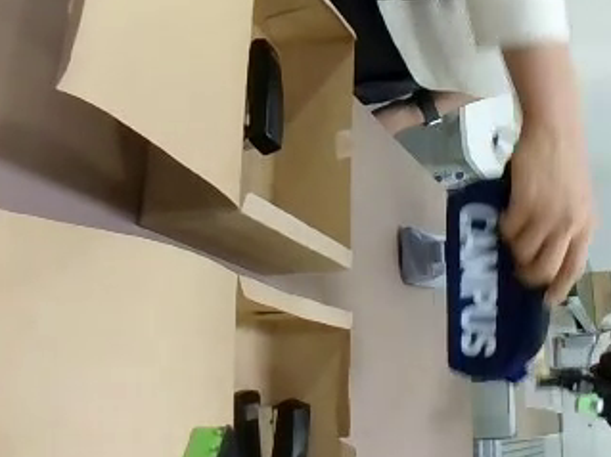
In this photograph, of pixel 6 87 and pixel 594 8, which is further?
pixel 594 8

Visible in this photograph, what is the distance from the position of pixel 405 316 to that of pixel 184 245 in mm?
487

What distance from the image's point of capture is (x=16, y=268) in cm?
29.4

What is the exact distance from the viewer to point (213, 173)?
16.54 inches

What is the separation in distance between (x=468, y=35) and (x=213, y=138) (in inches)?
20.19

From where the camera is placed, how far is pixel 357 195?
854mm

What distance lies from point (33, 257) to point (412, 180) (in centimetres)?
78.9

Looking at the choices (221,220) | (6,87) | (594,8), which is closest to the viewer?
(6,87)

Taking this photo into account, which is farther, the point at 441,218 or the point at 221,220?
the point at 441,218

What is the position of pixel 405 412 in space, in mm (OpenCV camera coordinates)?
(132, 249, 911)

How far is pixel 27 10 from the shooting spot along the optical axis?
0.41 meters

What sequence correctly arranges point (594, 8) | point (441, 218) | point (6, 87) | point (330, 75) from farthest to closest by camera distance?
point (441, 218)
point (594, 8)
point (330, 75)
point (6, 87)

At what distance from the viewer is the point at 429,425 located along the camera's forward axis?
0.99 m

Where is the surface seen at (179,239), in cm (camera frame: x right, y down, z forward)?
(-9.7, 0.8, 52.7)

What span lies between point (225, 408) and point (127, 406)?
86 mm

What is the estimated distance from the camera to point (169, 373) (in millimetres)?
373

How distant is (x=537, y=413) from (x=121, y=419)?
2086mm

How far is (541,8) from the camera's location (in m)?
0.55

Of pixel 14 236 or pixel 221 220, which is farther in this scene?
pixel 221 220

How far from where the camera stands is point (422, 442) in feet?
3.14

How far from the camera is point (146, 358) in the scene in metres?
0.36

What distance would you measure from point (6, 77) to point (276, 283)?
33.9 cm

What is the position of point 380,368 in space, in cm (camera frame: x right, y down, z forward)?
(9.1, 17.4, 84.9)
